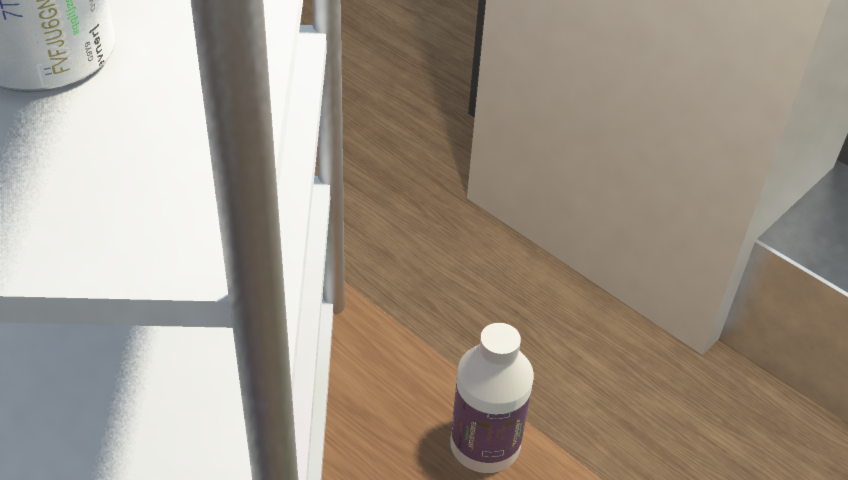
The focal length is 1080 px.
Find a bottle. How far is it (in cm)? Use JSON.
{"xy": [491, 401], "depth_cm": 81.7}
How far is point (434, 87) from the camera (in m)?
2.656
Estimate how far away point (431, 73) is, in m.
2.695
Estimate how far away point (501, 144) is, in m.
2.196
